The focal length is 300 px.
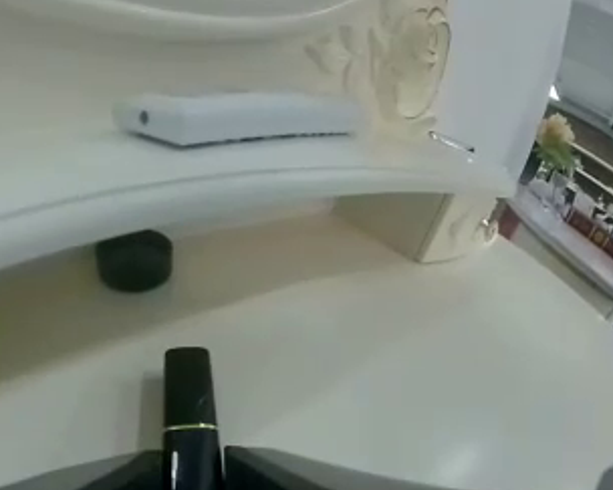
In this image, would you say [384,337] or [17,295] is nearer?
[17,295]

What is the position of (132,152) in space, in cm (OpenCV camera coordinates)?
(-5.9, -3.6, 9.7)

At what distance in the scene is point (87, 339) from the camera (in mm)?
120

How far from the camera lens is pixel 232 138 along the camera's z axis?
4.92 inches

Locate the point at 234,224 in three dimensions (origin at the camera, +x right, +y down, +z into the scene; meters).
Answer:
(-0.058, -0.018, 0.254)

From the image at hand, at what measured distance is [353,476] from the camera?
72mm

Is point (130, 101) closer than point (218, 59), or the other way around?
point (130, 101)

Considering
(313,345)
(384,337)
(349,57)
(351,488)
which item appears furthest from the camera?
(349,57)

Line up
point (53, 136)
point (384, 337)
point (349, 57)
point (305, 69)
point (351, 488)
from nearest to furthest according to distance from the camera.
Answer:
point (351, 488)
point (53, 136)
point (384, 337)
point (305, 69)
point (349, 57)

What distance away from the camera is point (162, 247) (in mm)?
175

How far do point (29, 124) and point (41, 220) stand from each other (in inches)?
4.19

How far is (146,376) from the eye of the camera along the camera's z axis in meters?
0.116

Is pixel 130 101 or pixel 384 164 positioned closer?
pixel 130 101

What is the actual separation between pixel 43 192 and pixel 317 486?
105mm

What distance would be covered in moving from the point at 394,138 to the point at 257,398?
0.261 metres

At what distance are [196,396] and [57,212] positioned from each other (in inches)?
3.18

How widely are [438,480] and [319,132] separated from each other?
0.190m

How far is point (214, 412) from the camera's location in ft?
0.321

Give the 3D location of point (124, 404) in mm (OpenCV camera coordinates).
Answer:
(-73, 67, 100)

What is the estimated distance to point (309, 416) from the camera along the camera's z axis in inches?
5.10

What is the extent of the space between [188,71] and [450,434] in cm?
24.5

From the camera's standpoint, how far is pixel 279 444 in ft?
0.369

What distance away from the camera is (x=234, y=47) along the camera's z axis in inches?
7.07
